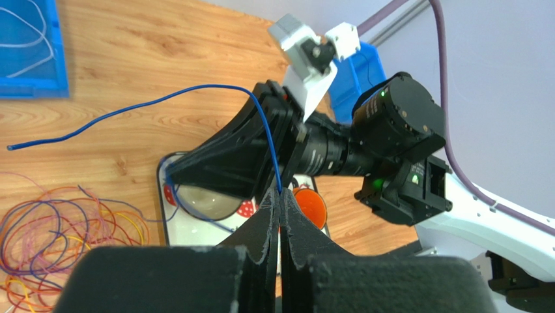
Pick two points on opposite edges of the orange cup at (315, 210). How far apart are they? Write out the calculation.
True size ≈ 8.5 cm
Edges: (300, 189), (325, 222)
Size in the image = √((325 − 300)² + (222 − 189)²) = 41 px
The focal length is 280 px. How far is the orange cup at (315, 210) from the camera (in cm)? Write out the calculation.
Depth = focal length × true size / size in the image = 280 × 8.5 / 41 = 58.0 cm
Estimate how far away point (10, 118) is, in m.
0.415
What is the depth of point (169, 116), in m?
0.553
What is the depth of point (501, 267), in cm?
39.7
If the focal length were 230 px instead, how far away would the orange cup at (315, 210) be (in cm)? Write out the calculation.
Depth = focal length × true size / size in the image = 230 × 8.5 / 41 = 47.7 cm
